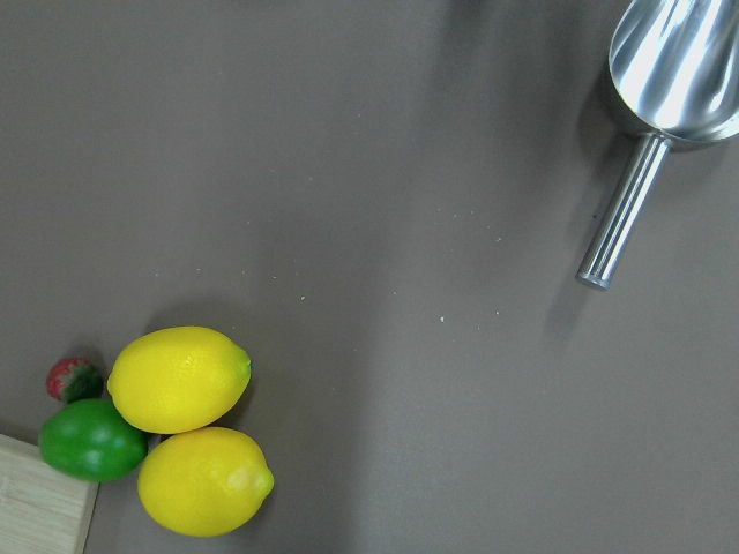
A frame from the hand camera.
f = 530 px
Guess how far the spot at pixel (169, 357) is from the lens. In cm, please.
about 32.4 cm
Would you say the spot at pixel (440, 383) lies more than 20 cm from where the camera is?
yes
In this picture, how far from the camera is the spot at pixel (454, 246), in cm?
about 36.2 cm
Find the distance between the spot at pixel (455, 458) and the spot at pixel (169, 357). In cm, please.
about 20.0 cm
